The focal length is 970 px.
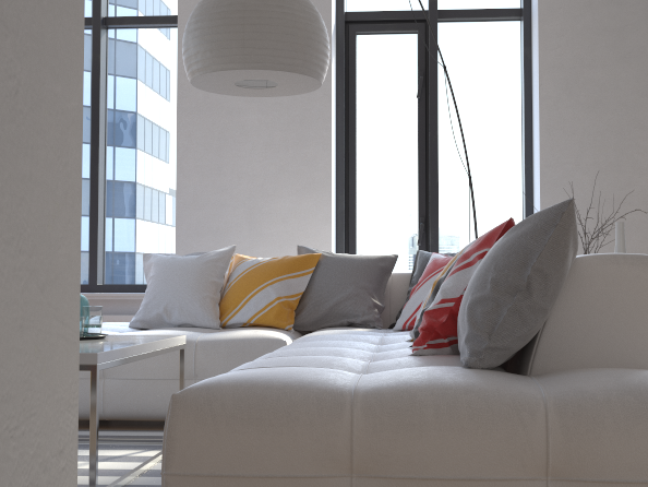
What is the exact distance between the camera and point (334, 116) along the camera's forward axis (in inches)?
249

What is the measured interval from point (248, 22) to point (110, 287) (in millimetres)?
3327

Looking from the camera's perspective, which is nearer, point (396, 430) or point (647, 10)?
point (396, 430)

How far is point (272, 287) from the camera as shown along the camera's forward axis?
4867 mm

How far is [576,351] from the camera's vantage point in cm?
252

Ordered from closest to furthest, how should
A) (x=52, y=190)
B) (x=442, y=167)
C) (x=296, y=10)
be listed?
(x=52, y=190)
(x=296, y=10)
(x=442, y=167)

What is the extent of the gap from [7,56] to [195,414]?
1857mm

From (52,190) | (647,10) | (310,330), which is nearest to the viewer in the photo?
(52,190)

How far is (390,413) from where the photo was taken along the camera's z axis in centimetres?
207

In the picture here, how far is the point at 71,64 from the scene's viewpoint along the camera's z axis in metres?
0.36

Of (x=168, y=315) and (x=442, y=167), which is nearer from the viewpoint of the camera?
(x=168, y=315)

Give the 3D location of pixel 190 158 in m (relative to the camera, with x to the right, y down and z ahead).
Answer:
(-0.85, -0.54, 6.21)

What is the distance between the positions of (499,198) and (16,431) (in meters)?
6.31

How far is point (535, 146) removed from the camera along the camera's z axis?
20.4ft

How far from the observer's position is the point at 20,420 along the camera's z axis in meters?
0.31

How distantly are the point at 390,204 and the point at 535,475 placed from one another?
4.57m

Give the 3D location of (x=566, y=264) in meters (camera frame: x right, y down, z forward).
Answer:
(0.61, 0.05, 2.40)

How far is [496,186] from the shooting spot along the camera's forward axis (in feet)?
21.3

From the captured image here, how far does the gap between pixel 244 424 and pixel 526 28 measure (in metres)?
4.91

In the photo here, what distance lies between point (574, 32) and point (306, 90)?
104 inches

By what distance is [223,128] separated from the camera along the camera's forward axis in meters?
6.20

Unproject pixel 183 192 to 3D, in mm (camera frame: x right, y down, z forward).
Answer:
(-895, -325, 6200)
